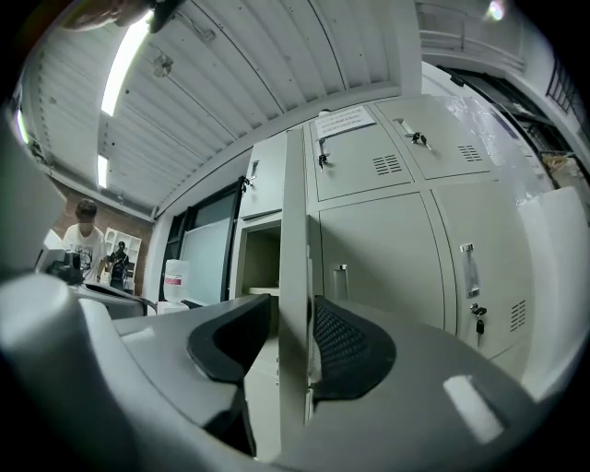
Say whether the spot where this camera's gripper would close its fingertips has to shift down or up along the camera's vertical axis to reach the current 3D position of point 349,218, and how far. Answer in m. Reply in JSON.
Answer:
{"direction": "up", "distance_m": 0.089}

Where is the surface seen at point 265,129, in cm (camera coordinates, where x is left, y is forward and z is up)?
(34.1, 140.4, 121.3)

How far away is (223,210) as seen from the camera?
6.781 feet

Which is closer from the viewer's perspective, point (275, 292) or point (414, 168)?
point (414, 168)

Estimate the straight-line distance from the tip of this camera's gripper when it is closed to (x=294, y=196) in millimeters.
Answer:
84

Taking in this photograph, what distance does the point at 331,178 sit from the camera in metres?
0.386

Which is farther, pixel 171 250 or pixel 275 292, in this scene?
pixel 171 250

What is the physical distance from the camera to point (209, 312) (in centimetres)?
6.2

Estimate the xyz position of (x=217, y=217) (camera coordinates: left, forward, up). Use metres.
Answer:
(1.277, 2.108, 0.255)

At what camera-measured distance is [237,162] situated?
1.679 m

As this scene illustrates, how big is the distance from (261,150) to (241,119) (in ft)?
4.392

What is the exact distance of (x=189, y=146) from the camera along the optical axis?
157.0cm

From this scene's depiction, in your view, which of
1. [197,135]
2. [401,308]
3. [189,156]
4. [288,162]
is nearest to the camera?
[288,162]

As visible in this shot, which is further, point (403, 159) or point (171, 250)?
point (171, 250)

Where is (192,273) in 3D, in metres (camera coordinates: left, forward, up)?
(1.671, 1.922, -0.663)

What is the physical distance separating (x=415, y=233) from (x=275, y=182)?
0.439 m

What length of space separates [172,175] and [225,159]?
4.772ft

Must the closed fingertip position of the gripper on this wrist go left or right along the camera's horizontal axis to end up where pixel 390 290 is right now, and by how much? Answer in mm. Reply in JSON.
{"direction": "right", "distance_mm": 202}

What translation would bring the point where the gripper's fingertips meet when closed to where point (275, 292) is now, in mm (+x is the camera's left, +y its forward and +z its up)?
(58, 324, -143)

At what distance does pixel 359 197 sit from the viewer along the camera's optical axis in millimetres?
329

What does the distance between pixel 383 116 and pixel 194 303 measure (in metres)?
2.668

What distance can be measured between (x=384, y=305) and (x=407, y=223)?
0.601 feet

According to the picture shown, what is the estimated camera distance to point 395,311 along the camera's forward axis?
0.727 ft

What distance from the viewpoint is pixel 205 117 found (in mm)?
1231

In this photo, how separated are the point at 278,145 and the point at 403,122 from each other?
0.488 m

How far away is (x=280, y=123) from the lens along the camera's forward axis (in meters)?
1.314

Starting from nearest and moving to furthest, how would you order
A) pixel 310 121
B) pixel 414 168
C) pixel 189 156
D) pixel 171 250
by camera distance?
pixel 414 168 < pixel 310 121 < pixel 189 156 < pixel 171 250
